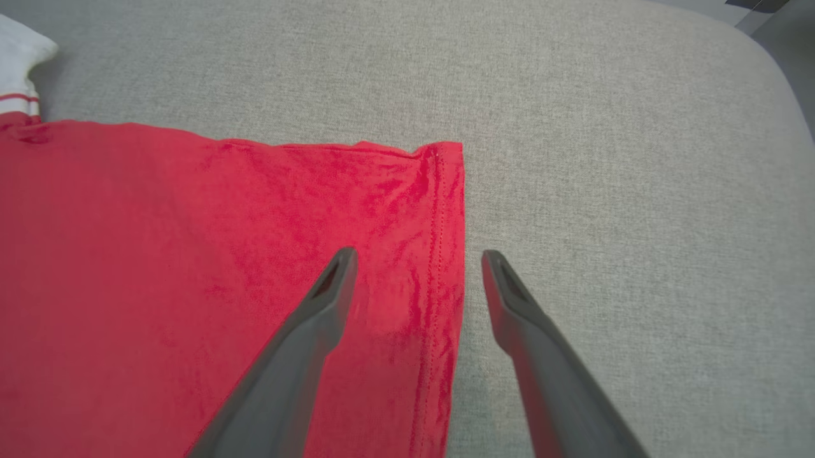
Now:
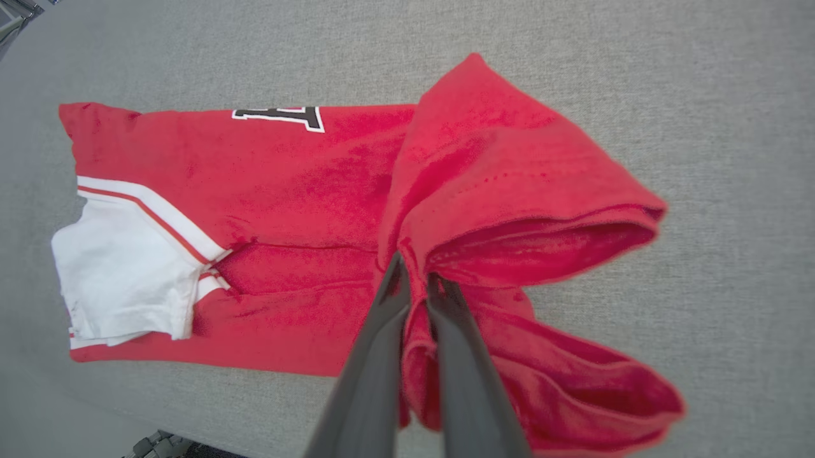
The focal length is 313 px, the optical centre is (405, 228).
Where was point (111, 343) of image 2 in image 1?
out of view
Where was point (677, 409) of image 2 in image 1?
out of view
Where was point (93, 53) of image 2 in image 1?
out of view
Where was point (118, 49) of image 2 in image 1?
out of view
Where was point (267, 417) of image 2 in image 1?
out of view
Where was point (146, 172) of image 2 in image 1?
out of view
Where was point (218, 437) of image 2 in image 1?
out of view
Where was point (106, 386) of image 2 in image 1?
out of view
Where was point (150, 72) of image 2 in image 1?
out of view
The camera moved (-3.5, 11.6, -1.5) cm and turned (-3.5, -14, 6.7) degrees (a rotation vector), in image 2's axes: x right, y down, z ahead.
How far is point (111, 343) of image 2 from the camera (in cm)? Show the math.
Match in image 1: out of view, so can't triangulate
Estimated depth ≈ 20.9 cm
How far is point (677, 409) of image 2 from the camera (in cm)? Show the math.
Match in image 1: out of view, so can't triangulate
Estimated depth ≈ 12.9 cm
